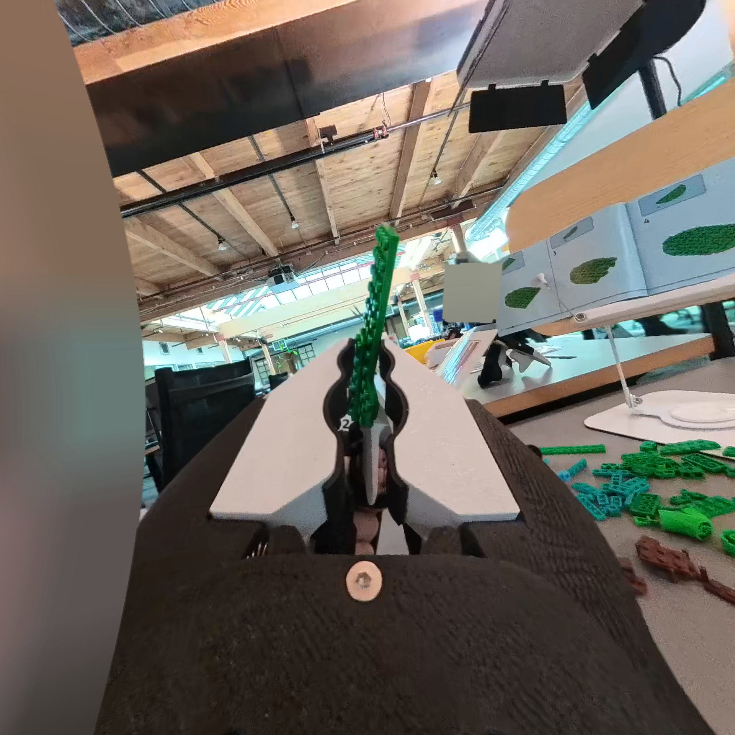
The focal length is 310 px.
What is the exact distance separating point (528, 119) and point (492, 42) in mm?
177

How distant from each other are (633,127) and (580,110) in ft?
2.347

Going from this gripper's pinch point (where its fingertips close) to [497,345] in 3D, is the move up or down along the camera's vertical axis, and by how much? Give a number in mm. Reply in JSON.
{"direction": "up", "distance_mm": 38}

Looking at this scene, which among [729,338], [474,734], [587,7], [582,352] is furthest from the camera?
[582,352]

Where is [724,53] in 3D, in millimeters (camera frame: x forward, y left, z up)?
(2609, -3017, 2655)

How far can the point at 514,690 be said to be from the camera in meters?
0.039

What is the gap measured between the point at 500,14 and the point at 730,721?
0.780 m

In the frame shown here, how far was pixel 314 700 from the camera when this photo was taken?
0.127ft

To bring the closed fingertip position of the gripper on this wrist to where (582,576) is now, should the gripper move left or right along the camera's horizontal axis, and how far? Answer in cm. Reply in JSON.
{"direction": "right", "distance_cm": 3.8}

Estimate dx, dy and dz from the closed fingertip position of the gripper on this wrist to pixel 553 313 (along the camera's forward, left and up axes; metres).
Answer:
(0.295, -0.270, 0.065)

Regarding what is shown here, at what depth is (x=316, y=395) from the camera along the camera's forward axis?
9.7 centimetres

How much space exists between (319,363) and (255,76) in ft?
7.987

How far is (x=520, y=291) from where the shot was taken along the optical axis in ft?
1.590

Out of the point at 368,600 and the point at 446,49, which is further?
the point at 446,49

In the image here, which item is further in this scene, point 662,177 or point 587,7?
point 587,7

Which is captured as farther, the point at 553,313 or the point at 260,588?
the point at 553,313

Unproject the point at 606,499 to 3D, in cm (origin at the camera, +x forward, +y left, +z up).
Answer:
(29.6, -22.9, -12.7)

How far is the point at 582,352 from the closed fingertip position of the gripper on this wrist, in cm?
80.2

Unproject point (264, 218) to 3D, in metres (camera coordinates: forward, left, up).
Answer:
(4.919, 1.646, 2.379)

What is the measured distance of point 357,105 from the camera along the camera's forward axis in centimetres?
326.9

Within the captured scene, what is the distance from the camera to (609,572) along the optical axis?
0.054 meters

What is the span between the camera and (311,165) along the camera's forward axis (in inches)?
158.00

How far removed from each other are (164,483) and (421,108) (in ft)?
13.445

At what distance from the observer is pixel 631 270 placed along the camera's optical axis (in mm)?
380

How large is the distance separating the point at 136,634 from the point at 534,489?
7.7cm

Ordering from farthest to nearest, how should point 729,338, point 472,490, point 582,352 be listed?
point 582,352 > point 729,338 > point 472,490

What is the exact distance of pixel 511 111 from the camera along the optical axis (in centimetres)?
62.8
